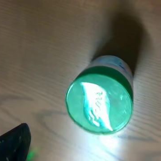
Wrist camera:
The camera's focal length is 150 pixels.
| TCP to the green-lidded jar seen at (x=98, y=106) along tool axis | 0.040 meters |
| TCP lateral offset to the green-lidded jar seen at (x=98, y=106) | left: 0.002 meters |
